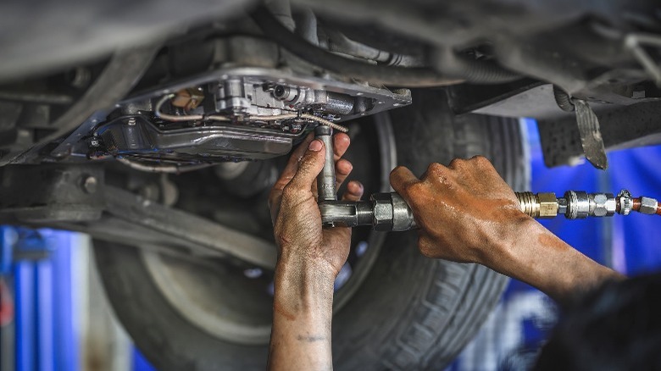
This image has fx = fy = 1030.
Prompt: I wonder if the brass hose fitting seen at (538, 204) is further away from the camera than the spot at (71, 27).
Response: Yes

Prompt: Tell me how far into the scene the spot at (3, 6) sits, measured from the camera. A rough figure will do.
Response: Approx. 755 mm

Prompt: Next, the distance between the spot at (71, 27) and the brass hose fitting seen at (538, 204). A rough figure will do.
Response: Approx. 606 mm

Prompt: quick q: the spot at (301, 215) under 600 mm from the cam?
Response: No

Prompt: Quick one: depth of the spot at (423, 318)? A rough figure will do.
Response: Approx. 1413 mm

Prompt: What distance separates the spot at (301, 215) from the spot at (423, 318)? A rough figure will do.
Response: Approx. 289 mm

